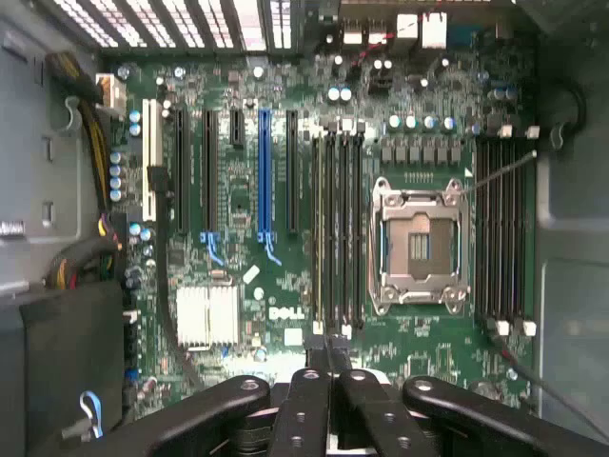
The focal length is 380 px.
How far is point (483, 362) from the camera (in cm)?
28.4
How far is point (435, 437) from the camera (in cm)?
9.6
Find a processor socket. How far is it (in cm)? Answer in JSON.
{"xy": [420, 228], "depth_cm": 28.2}
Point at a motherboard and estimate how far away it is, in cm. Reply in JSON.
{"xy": [330, 211], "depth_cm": 28.0}
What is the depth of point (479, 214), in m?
0.28
